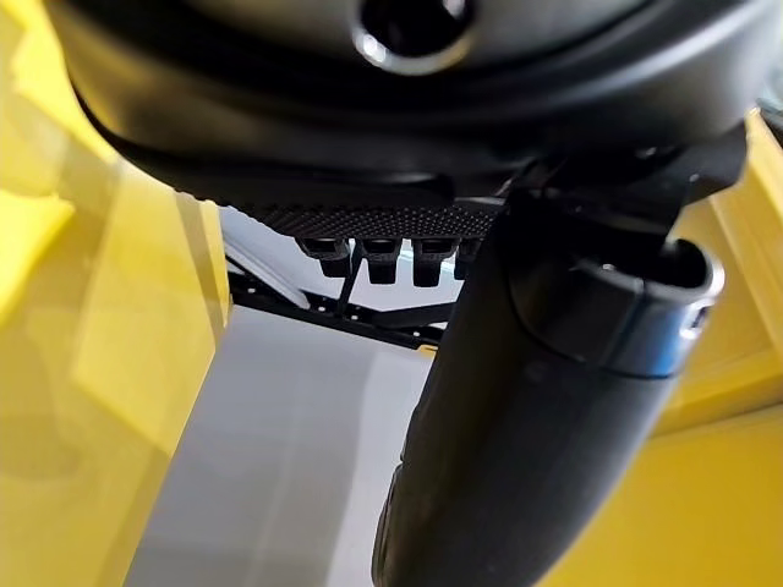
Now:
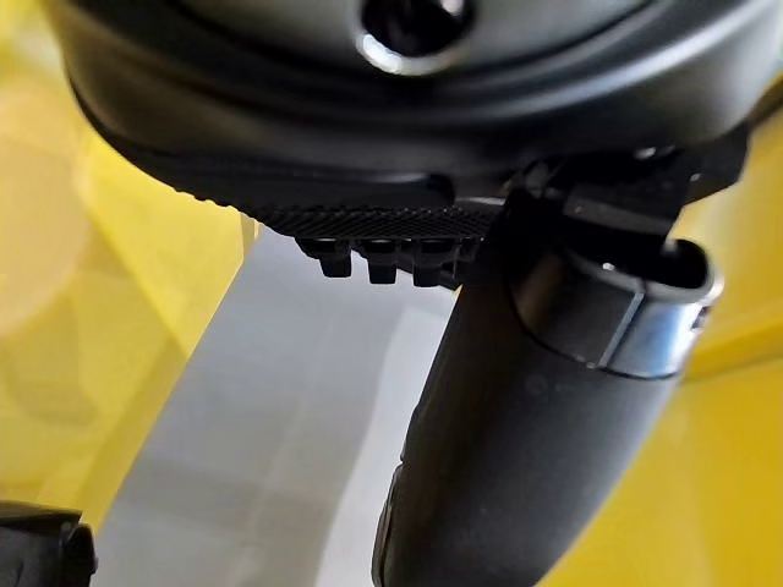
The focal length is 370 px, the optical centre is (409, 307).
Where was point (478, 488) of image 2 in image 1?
on the gripper
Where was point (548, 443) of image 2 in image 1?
on the gripper
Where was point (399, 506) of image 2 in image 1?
on the gripper
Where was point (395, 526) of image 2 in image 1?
on the gripper
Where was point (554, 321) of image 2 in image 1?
on the gripper
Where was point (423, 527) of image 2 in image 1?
on the gripper
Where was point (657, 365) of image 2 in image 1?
on the gripper
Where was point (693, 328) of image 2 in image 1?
on the gripper
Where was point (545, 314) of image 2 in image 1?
on the gripper
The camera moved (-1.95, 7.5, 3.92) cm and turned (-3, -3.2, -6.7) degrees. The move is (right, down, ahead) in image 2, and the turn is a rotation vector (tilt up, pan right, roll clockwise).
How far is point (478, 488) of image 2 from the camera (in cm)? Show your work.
Match in image 1: it moves with the camera, so can't triangulate
Estimated depth ≈ 7.6 cm
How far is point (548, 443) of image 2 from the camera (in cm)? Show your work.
Match in image 1: it moves with the camera, so can't triangulate
Estimated depth ≈ 6.8 cm
